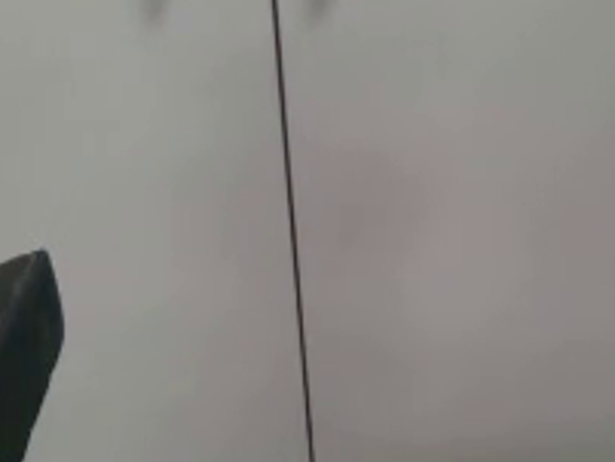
Input: Of pixel <16, 123> and pixel <371, 380>, which lies nearer to the camera?
Output: pixel <16, 123>
Input: Let me know whether pixel <613, 246> is farther from the camera than 0.2 m.
Output: Yes.
Input: what is distance of pixel <527, 169> to the camera
I need it in m. Just the number.
Output: 0.586
Input: Can you tell how far pixel <289, 408> is from the camera? I need it in m. Just the number.
Output: 0.708
Input: How far is pixel <524, 316> from where the picture was taken? I need it in m. Just the number.
Output: 0.654
Input: Can you tell how far pixel <215, 445> is from the camera? I need it in m. Just the number.
Output: 0.731
Input: What's the length of the vector from pixel <524, 316> to pixel <289, 408>? I need it in m. Just the number.
Output: 0.180
